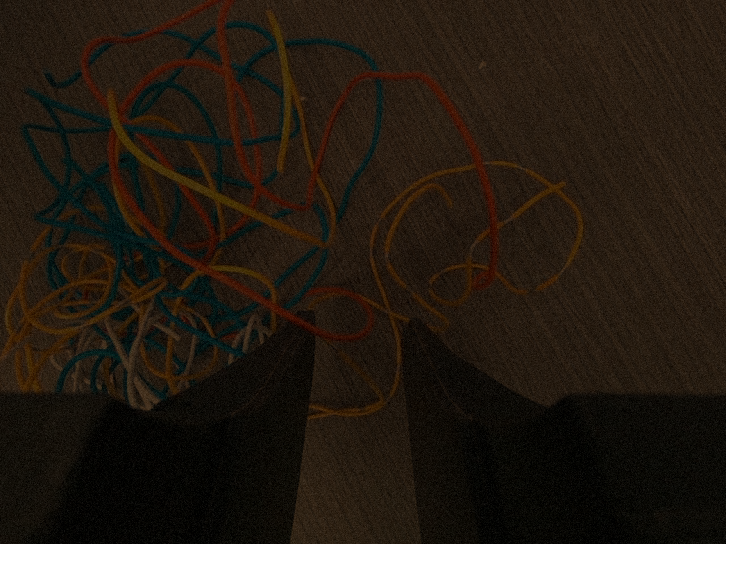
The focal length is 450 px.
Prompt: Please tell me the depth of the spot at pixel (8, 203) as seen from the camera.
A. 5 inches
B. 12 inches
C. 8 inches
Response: C. 8 inches

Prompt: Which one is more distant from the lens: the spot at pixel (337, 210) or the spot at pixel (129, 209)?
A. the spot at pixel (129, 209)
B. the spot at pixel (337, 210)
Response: B. the spot at pixel (337, 210)

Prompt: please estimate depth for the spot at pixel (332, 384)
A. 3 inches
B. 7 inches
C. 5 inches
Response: B. 7 inches

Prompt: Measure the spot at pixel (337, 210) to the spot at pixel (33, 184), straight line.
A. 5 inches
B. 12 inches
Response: A. 5 inches

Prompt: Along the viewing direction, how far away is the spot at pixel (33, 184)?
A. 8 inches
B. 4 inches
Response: A. 8 inches

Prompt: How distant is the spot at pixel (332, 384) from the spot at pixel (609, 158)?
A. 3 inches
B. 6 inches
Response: B. 6 inches

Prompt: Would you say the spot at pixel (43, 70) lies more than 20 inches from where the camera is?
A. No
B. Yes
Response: A. No

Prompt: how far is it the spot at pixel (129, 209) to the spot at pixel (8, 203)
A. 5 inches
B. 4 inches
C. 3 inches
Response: B. 4 inches

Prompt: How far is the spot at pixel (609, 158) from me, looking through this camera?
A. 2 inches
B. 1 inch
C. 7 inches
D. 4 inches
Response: C. 7 inches

